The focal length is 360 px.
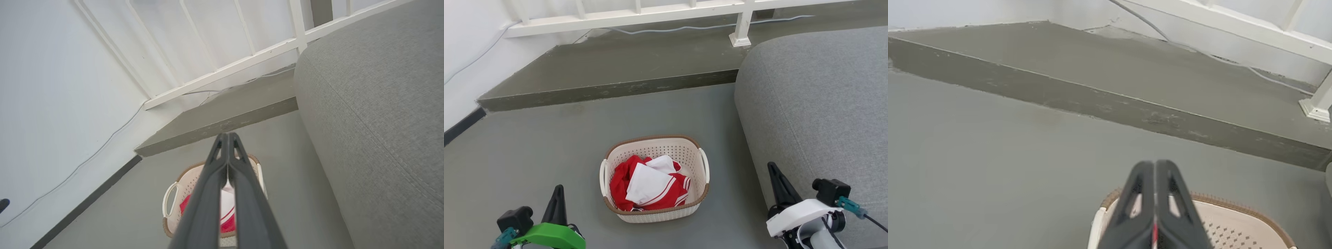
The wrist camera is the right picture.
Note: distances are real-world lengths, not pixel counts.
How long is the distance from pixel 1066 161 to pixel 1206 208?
0.955ft

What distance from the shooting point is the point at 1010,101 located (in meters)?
0.780

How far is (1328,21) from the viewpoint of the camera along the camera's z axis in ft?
3.262

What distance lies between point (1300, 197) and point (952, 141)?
72.6 cm

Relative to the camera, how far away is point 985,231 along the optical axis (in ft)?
1.784

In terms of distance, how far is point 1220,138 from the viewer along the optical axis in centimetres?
81.3

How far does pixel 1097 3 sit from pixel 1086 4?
1.23 inches

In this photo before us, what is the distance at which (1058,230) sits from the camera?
1.875 feet

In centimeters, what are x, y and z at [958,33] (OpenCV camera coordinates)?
(-31.8, -19.0, 79.3)

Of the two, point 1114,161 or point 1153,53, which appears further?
point 1153,53

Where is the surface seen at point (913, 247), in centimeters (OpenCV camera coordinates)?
(-27.3, 17.2, 50.1)

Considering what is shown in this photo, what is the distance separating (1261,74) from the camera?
1028 millimetres

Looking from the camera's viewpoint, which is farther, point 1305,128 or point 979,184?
point 1305,128

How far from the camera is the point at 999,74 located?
757mm

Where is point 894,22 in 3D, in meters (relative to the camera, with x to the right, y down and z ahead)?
(-0.410, -0.194, 0.724)

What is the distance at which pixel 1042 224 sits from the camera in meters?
0.573

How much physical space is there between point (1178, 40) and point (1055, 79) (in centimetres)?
43.9

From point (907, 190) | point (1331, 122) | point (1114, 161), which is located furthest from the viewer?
point (1331, 122)

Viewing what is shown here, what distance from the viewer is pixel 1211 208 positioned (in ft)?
1.657

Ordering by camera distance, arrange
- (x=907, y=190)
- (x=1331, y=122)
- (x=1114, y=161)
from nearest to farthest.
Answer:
(x=907, y=190) → (x=1114, y=161) → (x=1331, y=122)

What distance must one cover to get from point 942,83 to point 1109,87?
13.51 inches

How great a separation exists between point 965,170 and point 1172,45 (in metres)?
0.650

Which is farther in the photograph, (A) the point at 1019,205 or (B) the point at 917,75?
(B) the point at 917,75
